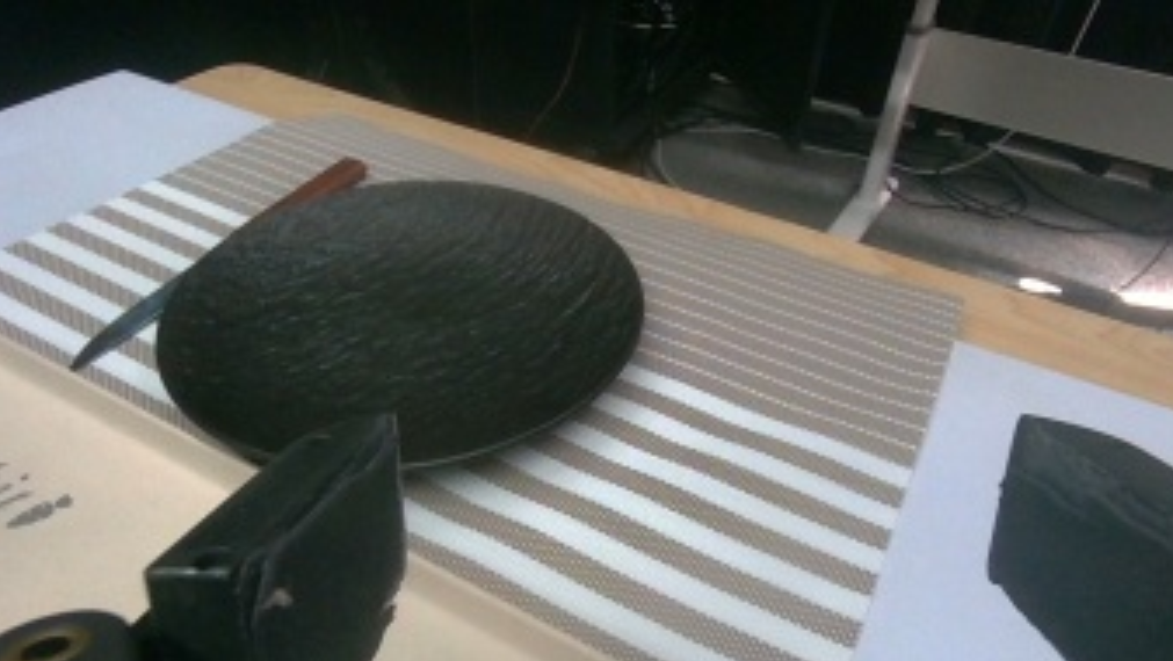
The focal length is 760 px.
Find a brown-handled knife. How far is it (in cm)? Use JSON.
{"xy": [134, 321], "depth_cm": 35.0}
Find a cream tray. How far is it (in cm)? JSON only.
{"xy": [40, 523], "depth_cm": 26.7}
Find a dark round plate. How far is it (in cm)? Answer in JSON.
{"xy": [412, 321], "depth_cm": 34.8}
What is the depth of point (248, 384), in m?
0.307
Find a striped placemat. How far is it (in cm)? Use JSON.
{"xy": [757, 457], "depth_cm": 30.9}
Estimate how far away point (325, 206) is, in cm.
39.2
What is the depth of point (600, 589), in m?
0.262
